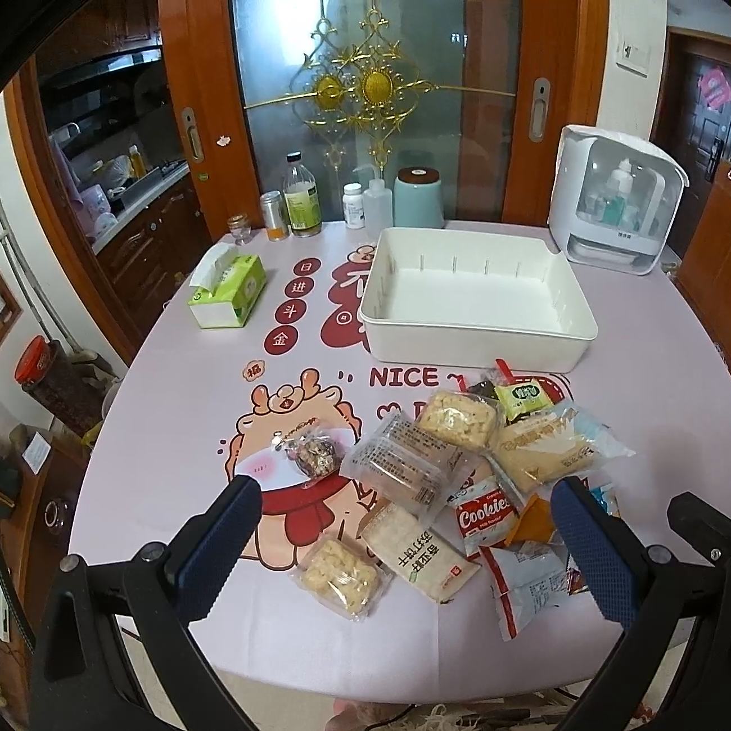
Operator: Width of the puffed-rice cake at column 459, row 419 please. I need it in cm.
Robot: 8.9 cm
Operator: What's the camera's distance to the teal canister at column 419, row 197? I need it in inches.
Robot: 24.8 in
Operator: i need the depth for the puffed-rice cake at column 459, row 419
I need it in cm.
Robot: 38.7 cm
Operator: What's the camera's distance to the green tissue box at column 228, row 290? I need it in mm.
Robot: 501 mm
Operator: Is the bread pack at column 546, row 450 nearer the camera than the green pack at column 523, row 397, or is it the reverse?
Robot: The bread pack
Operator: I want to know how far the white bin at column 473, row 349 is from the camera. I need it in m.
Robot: 0.442 m
